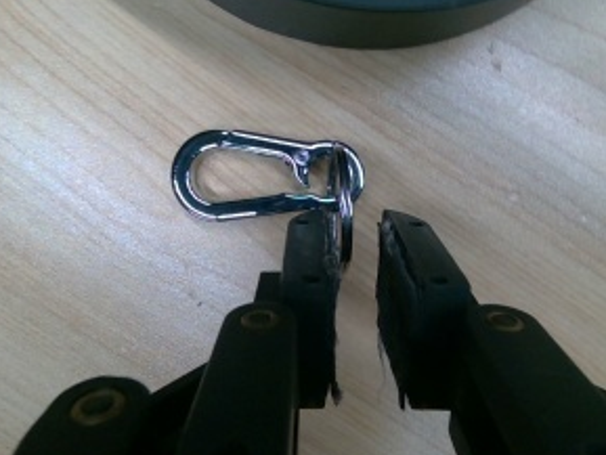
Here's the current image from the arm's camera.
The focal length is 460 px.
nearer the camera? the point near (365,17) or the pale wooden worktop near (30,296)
The closer one is the point near (365,17).
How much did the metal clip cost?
The photo can't show what the clip cost.
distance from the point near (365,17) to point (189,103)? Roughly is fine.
Best guess: 2in.
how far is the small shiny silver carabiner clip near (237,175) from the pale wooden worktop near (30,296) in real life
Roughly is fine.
I get 3in.
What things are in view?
Carabiner clip, metal ring, gripper jaws, dark rounded object, wooden surface
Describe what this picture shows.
Black gripper jaws are open around a metal ring attached to a shiny silver carabiner on a pale wood-grain surface, with the edge of a dark rounded object behind.
